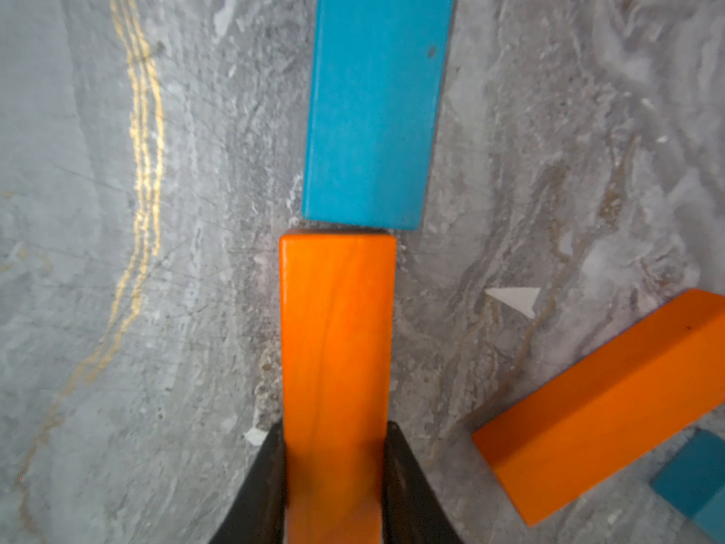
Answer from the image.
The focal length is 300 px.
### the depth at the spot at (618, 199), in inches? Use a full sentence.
The spot at (618, 199) appears at a camera distance of 4.1 inches.

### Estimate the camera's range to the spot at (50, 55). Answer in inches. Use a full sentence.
The estimated depth of the spot at (50, 55) from the camera is 2.6 inches.

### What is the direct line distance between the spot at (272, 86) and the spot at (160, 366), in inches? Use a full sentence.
The distance of the spot at (272, 86) from the spot at (160, 366) is about 3.2 inches.

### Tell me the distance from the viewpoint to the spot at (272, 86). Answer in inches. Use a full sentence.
The depth at the spot at (272, 86) is 3.0 inches.

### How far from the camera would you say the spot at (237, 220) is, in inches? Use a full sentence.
The z-distance from the camera to the spot at (237, 220) is 3.2 inches.

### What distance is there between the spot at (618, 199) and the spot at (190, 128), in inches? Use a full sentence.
The real-world distance between the spot at (618, 199) and the spot at (190, 128) is approximately 5.1 inches.

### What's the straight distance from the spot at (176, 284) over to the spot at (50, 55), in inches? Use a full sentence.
A string stretched from the spot at (176, 284) to the spot at (50, 55) would measure 2.3 inches.

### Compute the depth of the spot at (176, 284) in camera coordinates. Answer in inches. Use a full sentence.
Along the camera's viewing axis, the spot at (176, 284) is 3.2 inches out.

